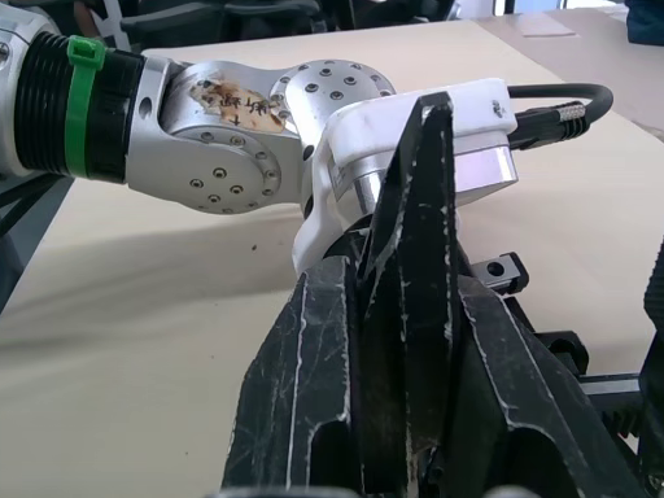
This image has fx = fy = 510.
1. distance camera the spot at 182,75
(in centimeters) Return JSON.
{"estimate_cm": 21.4}
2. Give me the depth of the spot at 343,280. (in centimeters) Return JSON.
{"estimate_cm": 7.6}
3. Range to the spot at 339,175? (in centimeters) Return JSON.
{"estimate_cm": 13.6}
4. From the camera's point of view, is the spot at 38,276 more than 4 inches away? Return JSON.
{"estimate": true}
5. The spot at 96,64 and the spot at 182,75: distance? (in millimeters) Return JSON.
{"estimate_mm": 34}
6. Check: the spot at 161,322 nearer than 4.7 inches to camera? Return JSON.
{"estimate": false}
